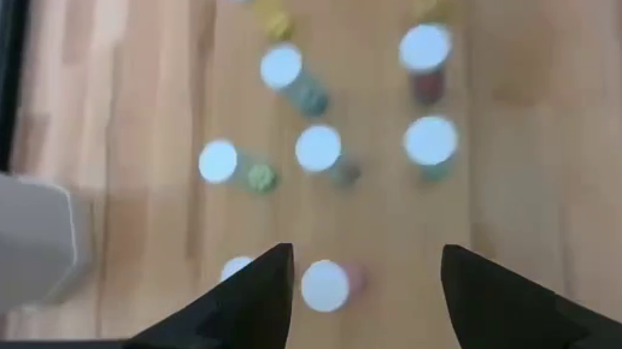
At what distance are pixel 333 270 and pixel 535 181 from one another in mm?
173

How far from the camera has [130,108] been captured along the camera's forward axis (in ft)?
1.324

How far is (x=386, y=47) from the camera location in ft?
0.928

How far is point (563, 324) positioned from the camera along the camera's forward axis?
0.059 metres

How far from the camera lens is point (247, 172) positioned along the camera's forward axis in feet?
0.965

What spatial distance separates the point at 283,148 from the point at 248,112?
0.043 metres

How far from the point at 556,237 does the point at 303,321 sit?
18.9cm

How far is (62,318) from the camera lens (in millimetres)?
387

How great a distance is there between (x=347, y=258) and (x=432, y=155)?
0.331ft

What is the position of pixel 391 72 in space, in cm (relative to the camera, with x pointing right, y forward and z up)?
(5.7, 27.8, 7.2)

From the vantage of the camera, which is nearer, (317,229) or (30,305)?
(317,229)

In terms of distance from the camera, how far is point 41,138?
43.4 centimetres

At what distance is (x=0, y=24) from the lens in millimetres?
465

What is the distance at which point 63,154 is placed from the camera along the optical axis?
421 mm

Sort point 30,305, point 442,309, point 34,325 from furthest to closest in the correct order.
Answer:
point 34,325, point 30,305, point 442,309

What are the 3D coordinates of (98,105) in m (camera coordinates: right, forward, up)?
(-0.219, 0.417, 0.071)

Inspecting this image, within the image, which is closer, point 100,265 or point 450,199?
point 450,199

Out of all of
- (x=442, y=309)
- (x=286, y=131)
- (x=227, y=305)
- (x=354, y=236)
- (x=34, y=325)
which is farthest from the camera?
(x=34, y=325)

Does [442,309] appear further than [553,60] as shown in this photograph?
No

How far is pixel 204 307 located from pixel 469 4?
1.078 ft

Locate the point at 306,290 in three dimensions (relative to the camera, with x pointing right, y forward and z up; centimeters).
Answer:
(-0.2, 21.0, -6.3)

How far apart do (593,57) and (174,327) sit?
335 mm

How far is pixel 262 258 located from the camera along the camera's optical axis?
9.6 cm
